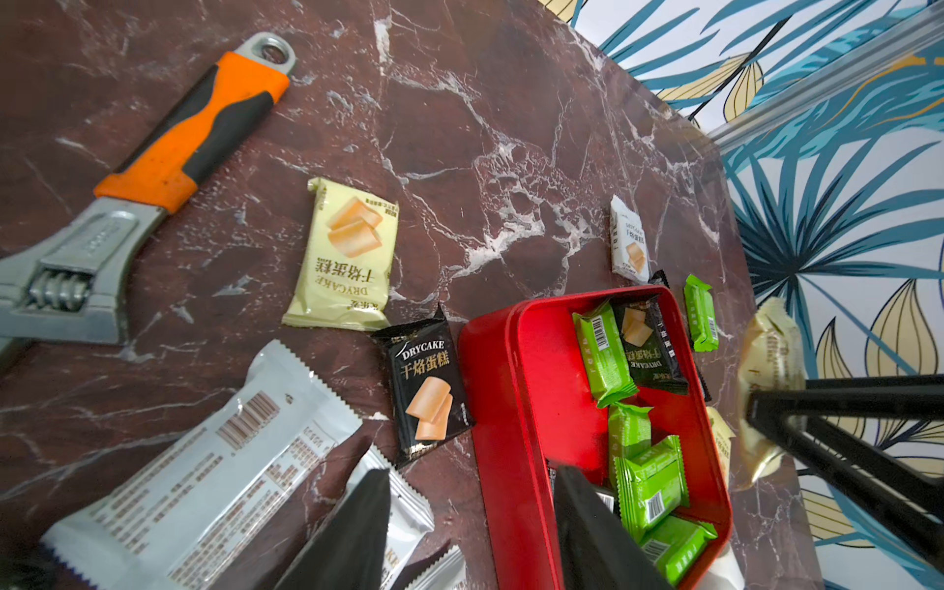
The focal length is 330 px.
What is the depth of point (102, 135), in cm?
14.6
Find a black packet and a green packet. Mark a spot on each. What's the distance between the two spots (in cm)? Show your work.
Black packet: at (418, 342), depth ≈ 18.4 cm
Green packet: at (598, 335), depth ≈ 27.8 cm
Offset in the image plane ≈ 13.6 cm
Depth offset = 27.8 − 18.4 = 9.4 cm
Total distance = √(offset in the image plane² + depth offset²) = √(13.6² + 9.4²) = 16.5 cm
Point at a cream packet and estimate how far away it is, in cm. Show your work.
Pixel: (342, 289)
Edges: (334, 327), (360, 191)
Span in the image = √((360 − 334)² + (327 − 191)²) = 138 px
True span ≈ 7.3 cm
Depth = focal length × true span / span in the image = 330 × 7.3 / 138 = 17.5 cm
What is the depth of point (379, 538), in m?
0.085
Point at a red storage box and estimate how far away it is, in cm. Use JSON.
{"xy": [519, 419], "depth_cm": 17.3}
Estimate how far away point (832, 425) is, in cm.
17.0
